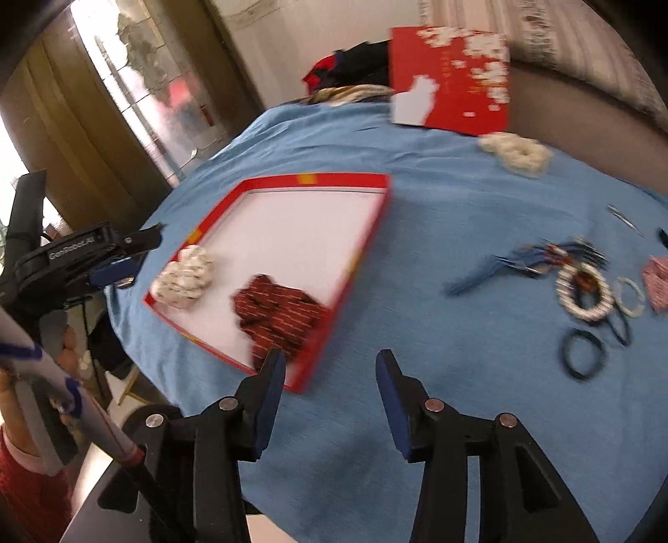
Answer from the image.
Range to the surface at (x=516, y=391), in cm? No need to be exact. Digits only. 15
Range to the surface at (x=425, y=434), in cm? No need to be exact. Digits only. 7
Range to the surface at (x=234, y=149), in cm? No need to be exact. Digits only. 58
